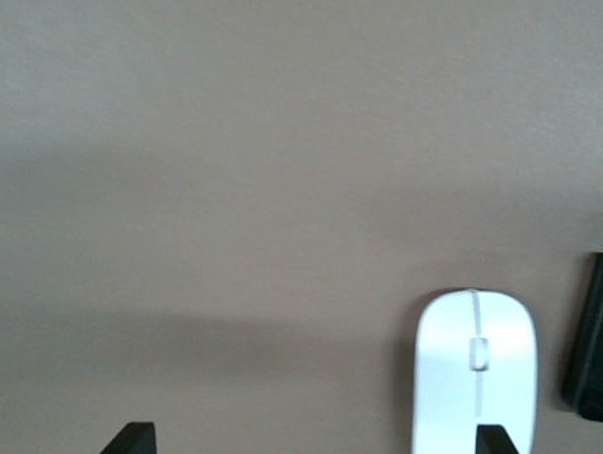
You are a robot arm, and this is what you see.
Q1. How far away from the viewer does the spot at pixel (228, 86) sit? Report lengths in centimetres. Answer in JSON.
A1. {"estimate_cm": 24.3}

Q2. What is the depth value of the spot at pixel (37, 283)? Report lengths in centimetres. Answer in JSON.
A2. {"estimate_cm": 25.8}

Q3. Measure how far the spot at pixel (129, 247) and the spot at pixel (543, 380) are from each other. Report lengths in centimetres. Answer in JSON.
A3. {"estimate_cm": 21.3}

Q4. Compute the depth of the spot at pixel (570, 294) in camera coordinates. Report lengths in centimetres. Answer in JSON.
A4. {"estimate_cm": 25.6}

Q5. Give me the depth of the spot at pixel (379, 379). Report lengths in centimetres. Answer in JSON.
A5. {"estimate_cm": 26.4}

Q6. depth from camera for the spot at pixel (129, 247)
Report lengths in centimetres. Answer in JSON.
A6. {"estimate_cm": 25.5}

